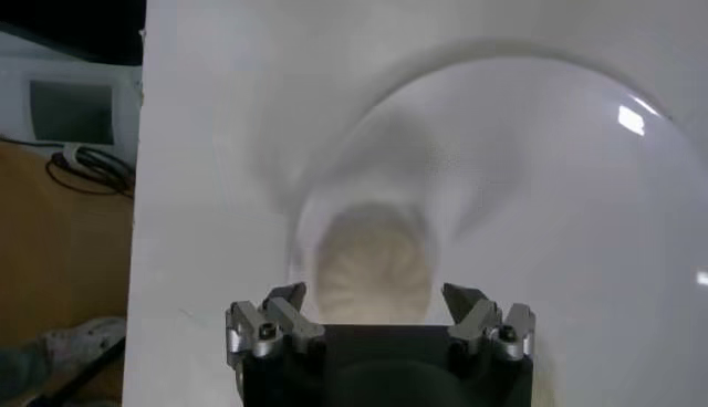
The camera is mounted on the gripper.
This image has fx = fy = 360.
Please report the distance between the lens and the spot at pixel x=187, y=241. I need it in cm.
27.0
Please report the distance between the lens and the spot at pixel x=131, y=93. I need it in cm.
72.4
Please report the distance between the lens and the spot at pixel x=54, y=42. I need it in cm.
67.5
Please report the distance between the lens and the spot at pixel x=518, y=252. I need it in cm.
27.2
